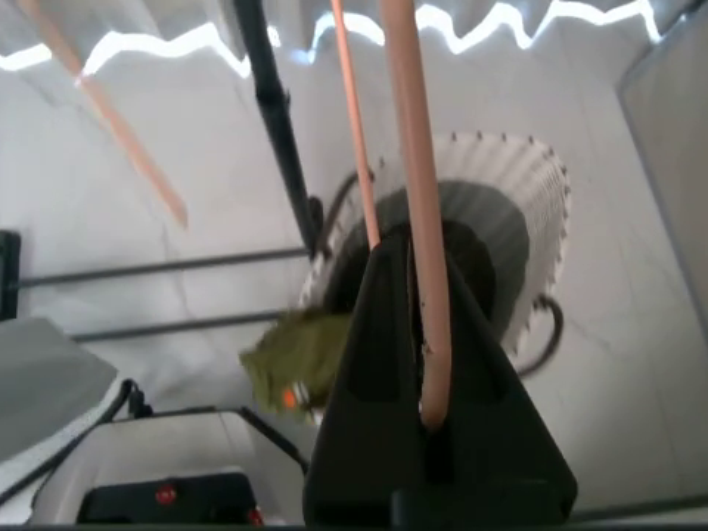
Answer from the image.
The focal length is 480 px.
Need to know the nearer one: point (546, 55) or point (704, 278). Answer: Point (704, 278).
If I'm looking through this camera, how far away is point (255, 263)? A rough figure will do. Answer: 1.12 meters.
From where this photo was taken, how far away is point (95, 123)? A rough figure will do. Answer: 1.20 meters.
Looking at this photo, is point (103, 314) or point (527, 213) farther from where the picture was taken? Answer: Point (103, 314).
